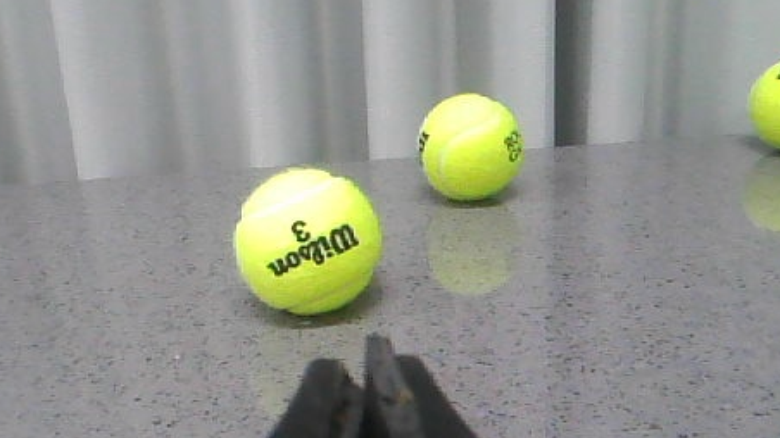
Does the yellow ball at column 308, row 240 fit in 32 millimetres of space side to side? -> No
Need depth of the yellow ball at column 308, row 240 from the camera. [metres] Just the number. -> 0.368
